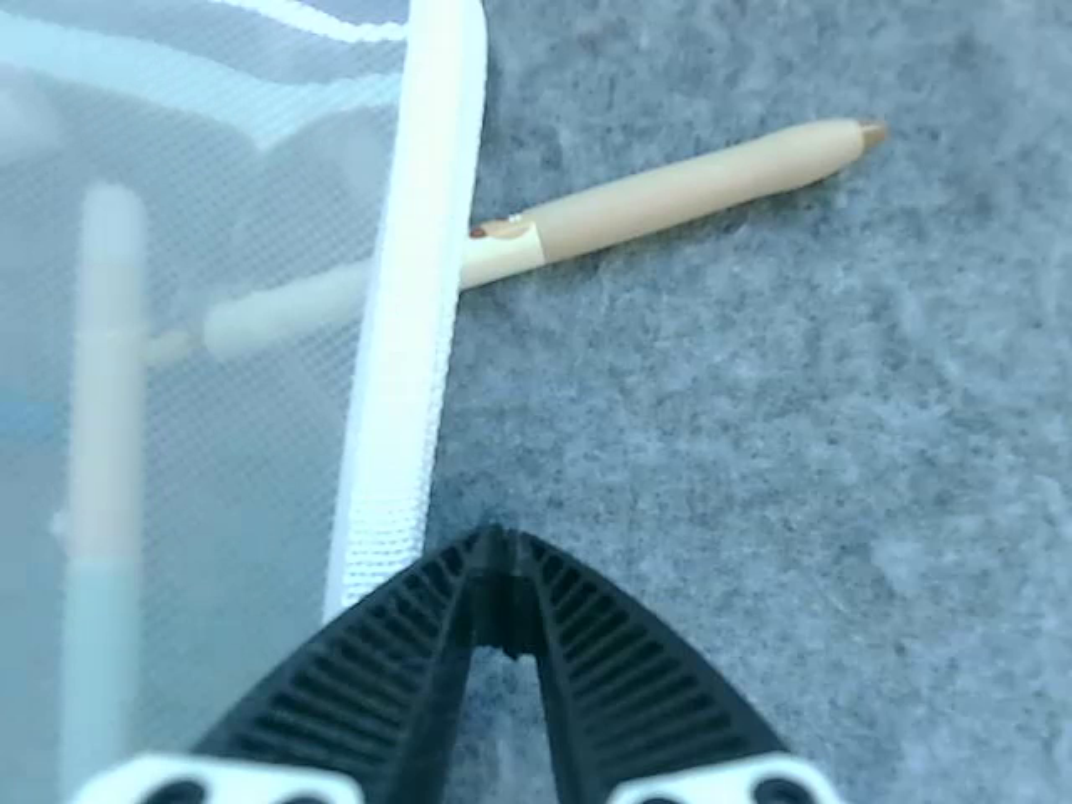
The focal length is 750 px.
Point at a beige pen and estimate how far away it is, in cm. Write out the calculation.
Pixel: (672, 191)
Opposite edges: (660, 168), (678, 225)
Apparent size = √((678 - 660)² + (225 - 168)²) = 60 px
True size ≈ 1.1 cm
Distance from the camera = focal length × true size / apparent size = 750 × 1.1 / 60 = 13.8 cm
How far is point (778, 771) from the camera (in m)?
0.074
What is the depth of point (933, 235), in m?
0.144
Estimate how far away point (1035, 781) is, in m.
0.127
